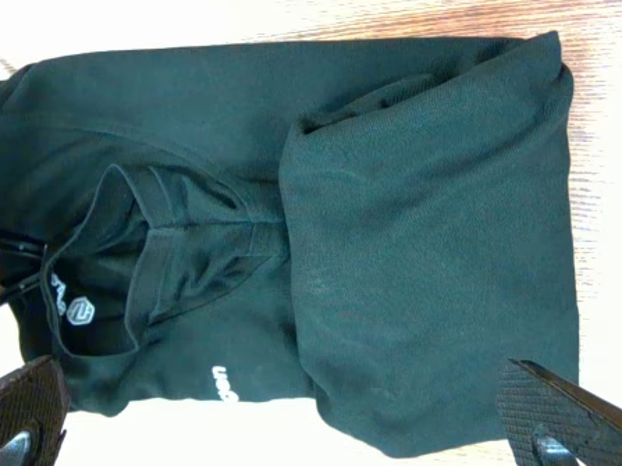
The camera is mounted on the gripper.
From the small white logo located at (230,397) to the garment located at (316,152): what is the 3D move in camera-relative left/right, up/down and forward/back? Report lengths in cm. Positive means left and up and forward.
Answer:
(-4.9, +14.1, -7.7)
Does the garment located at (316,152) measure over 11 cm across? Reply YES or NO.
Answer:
YES
